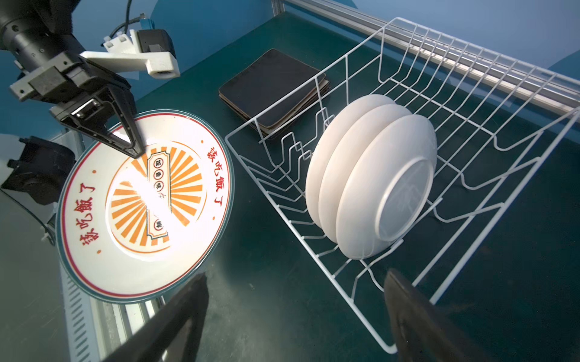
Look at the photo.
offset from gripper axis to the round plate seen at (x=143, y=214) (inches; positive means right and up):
-6.9, -2.5
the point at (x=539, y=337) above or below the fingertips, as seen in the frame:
below
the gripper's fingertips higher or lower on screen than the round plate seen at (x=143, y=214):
lower
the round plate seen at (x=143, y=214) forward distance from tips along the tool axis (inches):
5.0
